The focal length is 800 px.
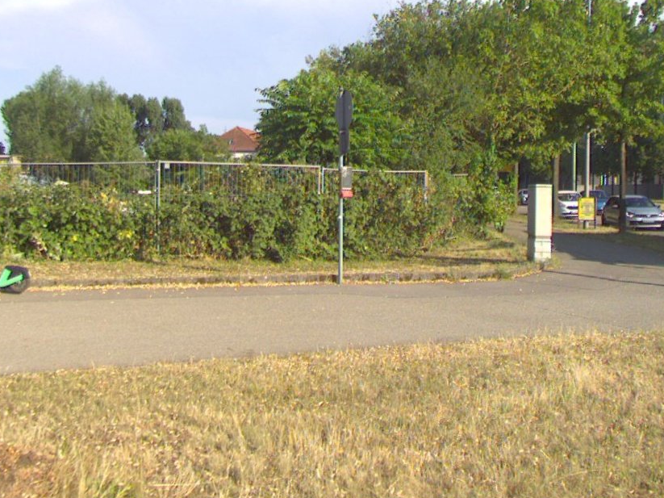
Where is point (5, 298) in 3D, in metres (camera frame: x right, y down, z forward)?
(-3.77, 0.54, 9.06)

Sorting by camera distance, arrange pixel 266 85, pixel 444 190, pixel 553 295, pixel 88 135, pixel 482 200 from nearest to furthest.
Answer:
pixel 553 295 → pixel 266 85 → pixel 444 190 → pixel 482 200 → pixel 88 135

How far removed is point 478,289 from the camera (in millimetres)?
11770

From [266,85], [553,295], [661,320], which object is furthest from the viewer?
[266,85]

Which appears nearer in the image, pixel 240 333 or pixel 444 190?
pixel 240 333

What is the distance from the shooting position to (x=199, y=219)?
16203mm

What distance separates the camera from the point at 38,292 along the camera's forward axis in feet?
31.4

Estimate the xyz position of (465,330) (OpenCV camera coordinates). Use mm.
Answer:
(1349, 798, 8321)

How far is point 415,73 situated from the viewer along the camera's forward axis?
74.5 feet

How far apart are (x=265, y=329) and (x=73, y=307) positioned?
7.68 ft

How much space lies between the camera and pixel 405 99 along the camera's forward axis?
19.7 m

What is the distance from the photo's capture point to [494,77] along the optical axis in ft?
77.0

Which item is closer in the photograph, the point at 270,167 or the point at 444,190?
the point at 270,167

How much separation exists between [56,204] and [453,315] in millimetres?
8809

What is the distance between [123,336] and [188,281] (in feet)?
11.6

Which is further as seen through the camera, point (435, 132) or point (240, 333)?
point (435, 132)

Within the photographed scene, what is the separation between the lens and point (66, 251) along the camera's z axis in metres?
15.0

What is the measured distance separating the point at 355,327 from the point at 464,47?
17.7 metres

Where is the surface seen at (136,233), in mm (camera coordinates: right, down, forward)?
(-3880, -295, 15691)

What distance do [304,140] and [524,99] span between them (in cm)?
790

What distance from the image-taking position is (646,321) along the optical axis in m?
9.37

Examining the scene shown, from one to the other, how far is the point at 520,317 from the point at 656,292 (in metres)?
3.87

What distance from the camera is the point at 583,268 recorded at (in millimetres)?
15079
